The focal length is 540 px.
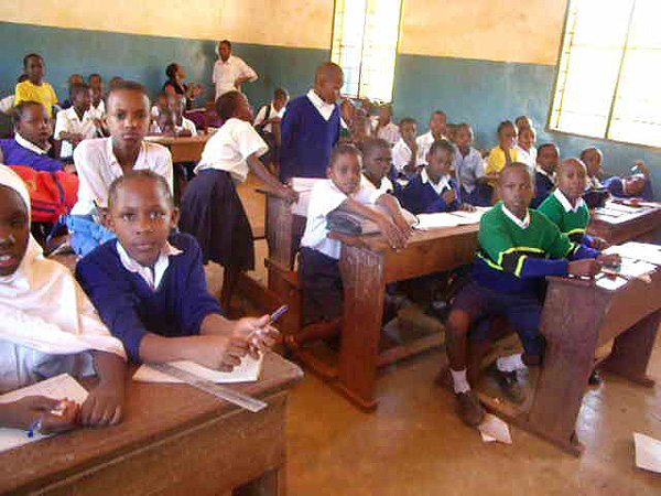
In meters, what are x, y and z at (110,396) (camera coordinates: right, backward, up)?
(-0.41, -1.00, -0.28)

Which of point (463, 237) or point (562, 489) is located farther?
point (463, 237)

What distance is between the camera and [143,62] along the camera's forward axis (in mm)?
8891

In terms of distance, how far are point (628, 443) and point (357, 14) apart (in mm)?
7735

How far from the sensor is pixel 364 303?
2.36m

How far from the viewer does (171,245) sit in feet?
4.71

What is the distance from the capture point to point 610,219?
139 inches

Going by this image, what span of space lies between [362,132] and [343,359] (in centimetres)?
375

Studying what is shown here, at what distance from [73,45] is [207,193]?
6.74 meters

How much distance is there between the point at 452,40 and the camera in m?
6.94

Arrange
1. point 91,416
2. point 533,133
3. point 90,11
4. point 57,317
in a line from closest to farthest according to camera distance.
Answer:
point 91,416
point 57,317
point 533,133
point 90,11

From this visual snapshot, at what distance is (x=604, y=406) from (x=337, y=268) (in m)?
1.47

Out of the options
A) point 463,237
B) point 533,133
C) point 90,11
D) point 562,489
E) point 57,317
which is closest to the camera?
point 57,317

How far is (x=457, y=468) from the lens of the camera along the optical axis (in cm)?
210

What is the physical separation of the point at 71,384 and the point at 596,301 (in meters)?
1.86

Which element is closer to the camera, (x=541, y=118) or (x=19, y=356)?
(x=19, y=356)

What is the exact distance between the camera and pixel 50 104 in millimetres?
6348

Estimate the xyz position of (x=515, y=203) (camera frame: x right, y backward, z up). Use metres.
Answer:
(0.82, -2.39, 0.20)

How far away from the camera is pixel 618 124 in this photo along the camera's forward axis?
216 inches

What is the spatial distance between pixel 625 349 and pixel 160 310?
8.37 feet

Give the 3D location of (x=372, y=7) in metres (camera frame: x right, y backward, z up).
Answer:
(0.65, -8.16, 3.67)

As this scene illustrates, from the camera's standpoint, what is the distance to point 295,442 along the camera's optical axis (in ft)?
7.18

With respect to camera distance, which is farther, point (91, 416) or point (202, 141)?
point (202, 141)
